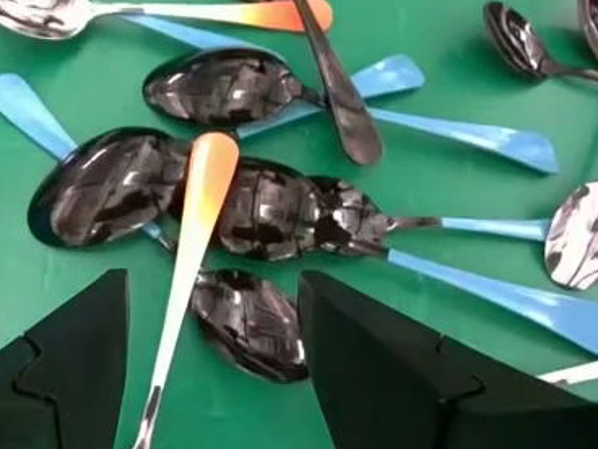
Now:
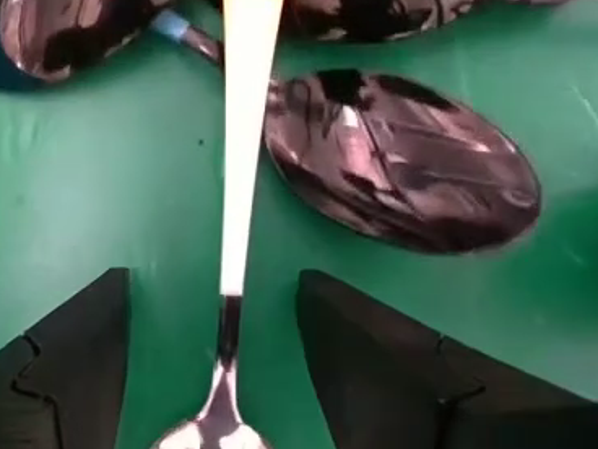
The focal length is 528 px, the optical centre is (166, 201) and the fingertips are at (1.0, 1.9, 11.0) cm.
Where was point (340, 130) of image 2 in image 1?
[230, 304]
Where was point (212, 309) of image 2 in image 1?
[145, 392]
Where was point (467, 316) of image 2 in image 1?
[281, 434]
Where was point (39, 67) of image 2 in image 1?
[68, 234]
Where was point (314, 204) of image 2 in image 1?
[210, 342]
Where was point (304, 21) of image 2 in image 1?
[224, 240]
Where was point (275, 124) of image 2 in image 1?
[197, 295]
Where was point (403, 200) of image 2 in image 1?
[247, 342]
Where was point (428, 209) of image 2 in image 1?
[255, 347]
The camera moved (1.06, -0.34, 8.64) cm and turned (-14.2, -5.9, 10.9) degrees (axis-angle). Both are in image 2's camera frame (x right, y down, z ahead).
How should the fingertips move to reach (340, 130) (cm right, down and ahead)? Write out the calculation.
Same point in image 1: (230, 304)
Lens distortion: small
Corrected for the turn = (230, 304) rotated by (14.2, 5.9, -10.9) degrees = (291, 154)
Disparity in x = 291 - 340 = -49 px
Pixels from centre = 291 - 166 = 125 px
Depth = (focal length * move right - pixels from centre * move ahead) / disparity = (528 * 1.06 - 125 * 8.64) / (-49) = (559.68 - 1080) / (-49) = -520.32 / (-49) = 10.6 cm
Right of the camera = (x - centre x) * depth / focal length = (340 - 166) * 10.6 / 528 = 3.5 cm
Down from the camera = (y - centre y) * depth / focal length = (130 - 201) * 10.6 / 528 = -1.4 cm
Offset = (right, down, depth) - fingertips = (3.5, -1.4, 10.6) - (1.0, 1.9, 11.0) = (2.5, -3.3, -0.4) cm
If I closed now, would that point be between the fingertips? no
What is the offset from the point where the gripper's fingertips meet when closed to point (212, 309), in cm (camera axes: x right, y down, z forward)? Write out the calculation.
Same point in image 1: (145, 392)
Lens distortion: small
Corrected for the turn = (145, 392) rotated by (14.2, 5.9, -10.9) degrees = (222, 250)
Disparity in y = 250 - 309 = -59 px
Pixels from centre = 250 - 201 = 49 px
Depth = (focal length * move down - pixels from centre * move ahead) / disparity = (528 * (-0.34) - 49 * 8.64) / (-59) = (-179.52 - 423.36) / (-59) = -602.88 / (-59) = 10.2 cm
Right of the camera = (x - centre x) * depth / focal length = (212 - 166) * 10.2 / 528 = 0.9 cm
Down from the camera = (y - centre y) * depth / focal length = (309 - 201) * 10.2 / 528 = 2.1 cm
Offset = (right, down, depth) - fingertips = (0.9, 2.1, 10.2) - (1.0, 1.9, 11.0) = (-0.1, 0.2, -0.8) cm
If I closed now, would that point be between the fingertips? yes
